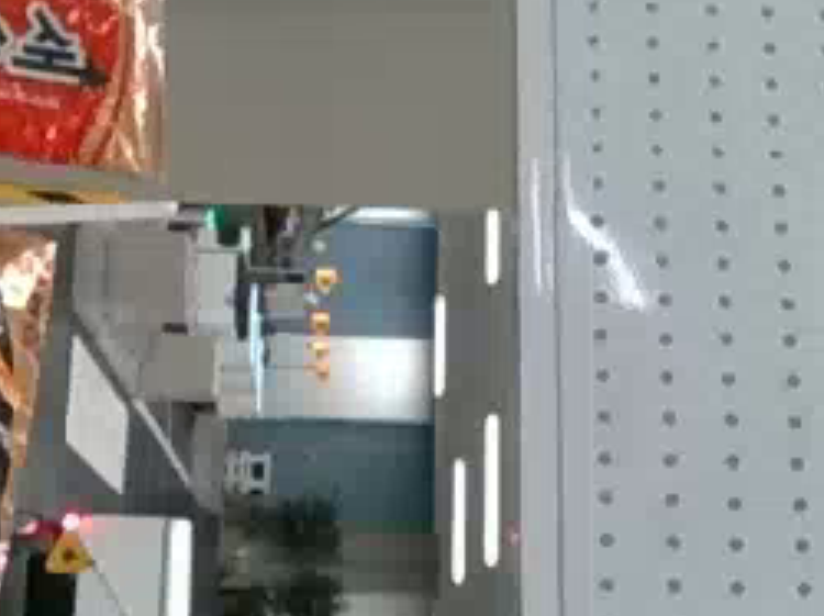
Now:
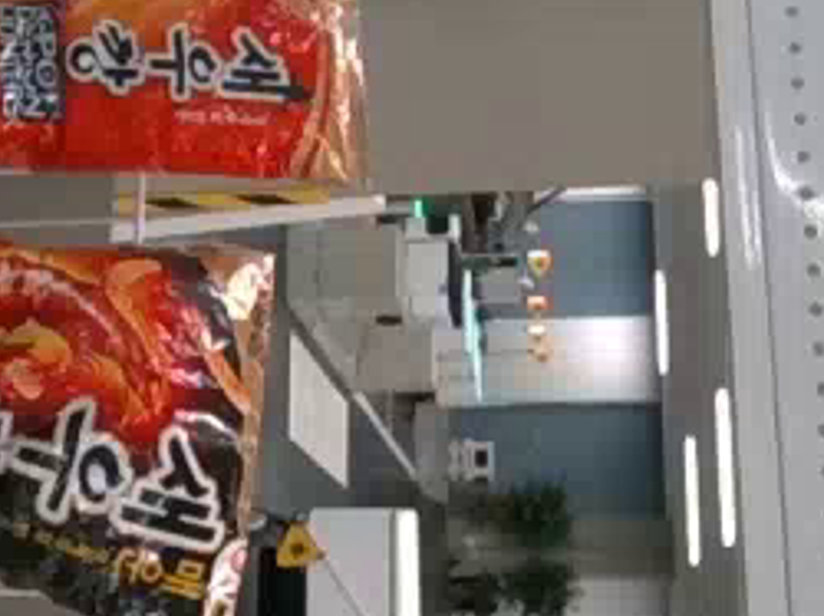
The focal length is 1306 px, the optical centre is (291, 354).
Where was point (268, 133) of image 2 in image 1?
[59, 117]
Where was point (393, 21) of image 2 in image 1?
[197, 25]
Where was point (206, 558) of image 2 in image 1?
out of view
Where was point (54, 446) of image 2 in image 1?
out of view
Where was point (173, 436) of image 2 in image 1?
out of view
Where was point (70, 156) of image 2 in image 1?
out of view
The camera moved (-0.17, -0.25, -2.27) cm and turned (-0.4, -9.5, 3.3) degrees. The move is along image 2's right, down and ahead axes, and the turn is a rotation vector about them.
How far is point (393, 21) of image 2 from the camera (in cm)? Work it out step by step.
Same point in image 1: (197, 25)
Lens distortion: small
Corrected for the turn = (197, 25) rotated by (0.4, 9.5, -3.3) degrees = (395, 15)
Shift in y = 15 - 21 = -6 px, too small to triangulate
Estimated depth: about 174.0 cm
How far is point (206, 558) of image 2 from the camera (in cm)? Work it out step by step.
Same point in image 1: out of view, so can't triangulate
Estimated depth: about 49.2 cm
